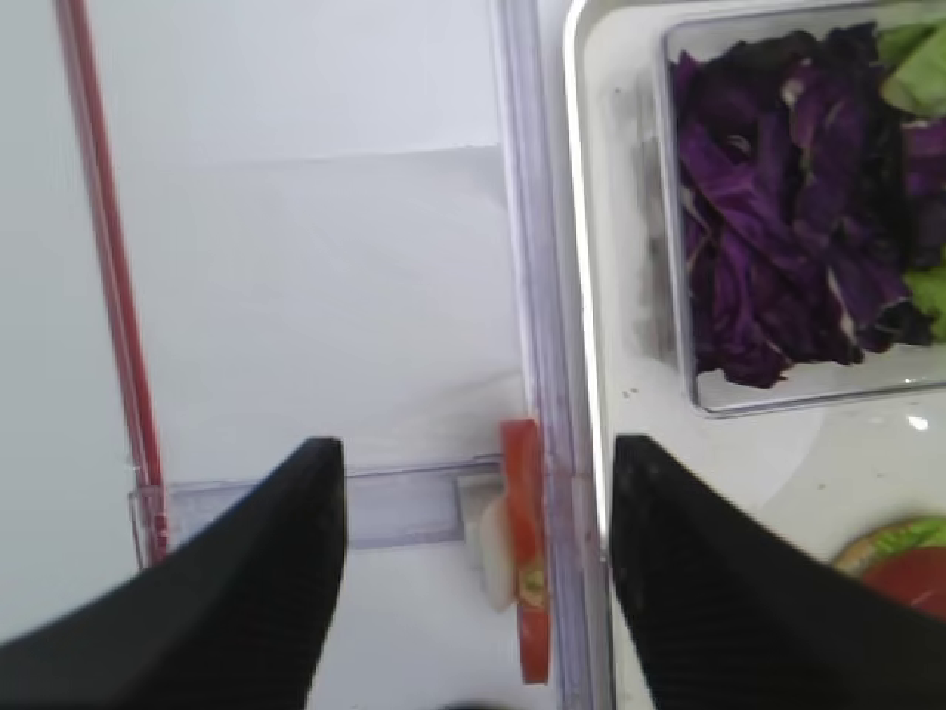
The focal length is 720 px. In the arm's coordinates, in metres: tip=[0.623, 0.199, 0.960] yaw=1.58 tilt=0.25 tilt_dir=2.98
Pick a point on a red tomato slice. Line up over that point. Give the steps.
Red tomato slice: pixel (911, 577)
Going straight down, the gripper lands at: (455, 331)
Offset right in the picture ≈ 0.179 m
Offset up in the picture ≈ -0.096 m
Picture right, in the arm's axes = (cos(yaw), sin(yaw)) = (cos(1.58), sin(1.58)) = (-0.009, 1.000)
Picture up, in the arm's axes = (-sin(yaw), cos(yaw)) = (-1.000, -0.009)
Move = offset right × picture right + offset up × picture up = 0.179 × (-0.009, 1.000) + (-0.096) × (-1.000, -0.009) = (0.094, 0.180) m
Goal = tip + move = (0.623, 0.199) + (0.094, 0.180) = (0.717, 0.379) m
Distance to move = √(0.094² + 0.180²) = 0.203 m
Lined up to begin with (within 0.02 m)? 0.203 ≥ 0.02, so no
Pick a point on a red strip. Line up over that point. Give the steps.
Red strip: pixel (74, 21)
Going straight down, the gripper lands at: (455, 331)
Offset right in the picture ≈ -0.142 m
Offset up in the picture ≈ 0.120 m
Picture right, in the arm's axes = (cos(yaw), sin(yaw)) = (cos(1.58), sin(1.58)) = (-0.009, 1.000)
Picture up, in the arm's axes = (-sin(yaw), cos(yaw)) = (-1.000, -0.009)
Move = offset right × picture right + offset up × picture up = -0.142 × (-0.009, 1.000) + 0.120 × (-1.000, -0.009) = (-0.119, -0.143) m
Goal = tip + move = (0.623, 0.199) + (-0.119, -0.143) = (0.504, 0.056) m
Distance to move = √((-0.119)² + (-0.143)²) = 0.186 m
Lined up to begin with (within 0.02 m)? 0.186 ≥ 0.02, so no
